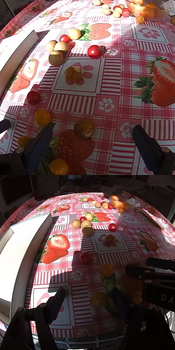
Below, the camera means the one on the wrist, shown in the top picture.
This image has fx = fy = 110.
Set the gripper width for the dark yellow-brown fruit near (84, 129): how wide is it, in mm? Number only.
20

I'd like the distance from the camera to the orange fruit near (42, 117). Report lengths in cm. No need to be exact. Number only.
13

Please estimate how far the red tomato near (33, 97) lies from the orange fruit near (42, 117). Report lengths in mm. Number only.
39

